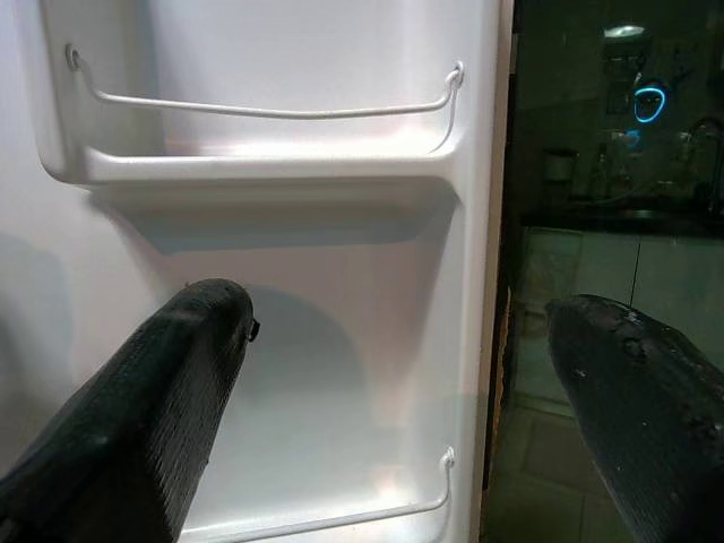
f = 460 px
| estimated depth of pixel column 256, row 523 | 0.28 m |
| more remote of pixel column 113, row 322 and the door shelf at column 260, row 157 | pixel column 113, row 322 |
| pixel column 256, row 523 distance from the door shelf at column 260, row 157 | 0.22 m |
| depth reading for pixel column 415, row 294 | 0.26 m |
